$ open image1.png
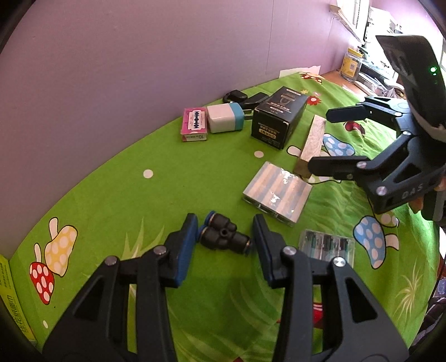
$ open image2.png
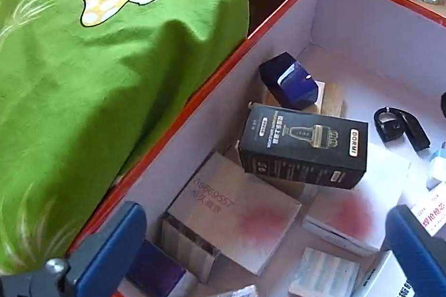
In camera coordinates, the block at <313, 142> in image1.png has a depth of 160 mm.
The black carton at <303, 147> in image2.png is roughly 50 mm across.
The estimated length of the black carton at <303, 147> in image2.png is 88 mm.
